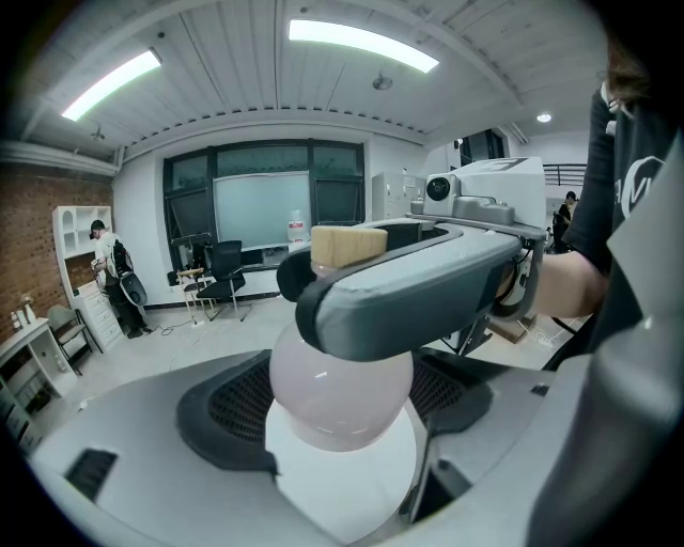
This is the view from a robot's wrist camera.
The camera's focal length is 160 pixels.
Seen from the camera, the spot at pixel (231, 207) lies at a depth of 2.19 meters.
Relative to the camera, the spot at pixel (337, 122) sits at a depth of 1.91 meters.
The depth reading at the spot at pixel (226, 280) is 1.87 meters.
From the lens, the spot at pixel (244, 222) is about 2.31 meters away.
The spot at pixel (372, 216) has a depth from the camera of 2.49 meters.
